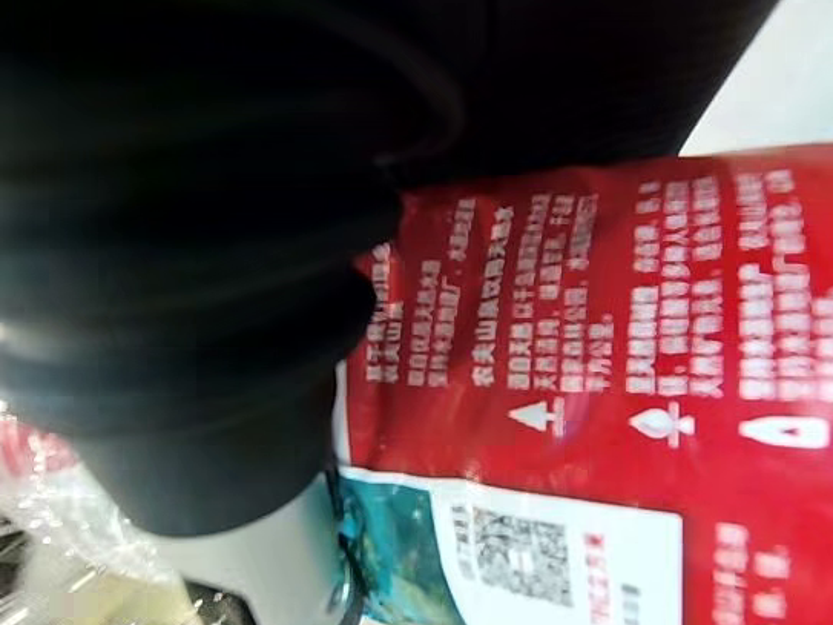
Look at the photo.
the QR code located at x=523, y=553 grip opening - 13 mm
